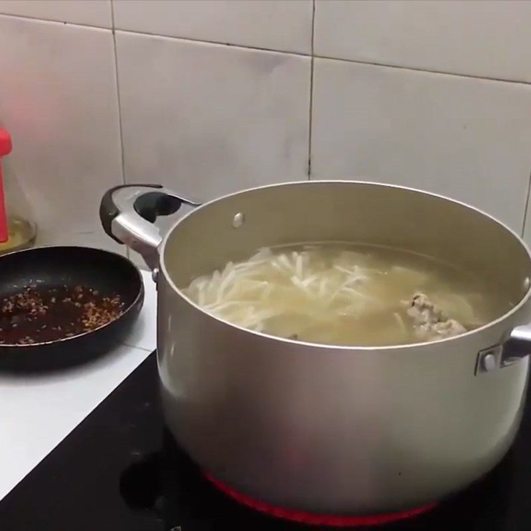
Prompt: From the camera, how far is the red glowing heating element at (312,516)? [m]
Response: approx. 0.763 m

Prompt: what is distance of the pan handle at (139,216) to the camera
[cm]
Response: approx. 85.9 cm

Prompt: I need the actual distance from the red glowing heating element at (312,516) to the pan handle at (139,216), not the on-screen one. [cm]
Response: approx. 23.7 cm

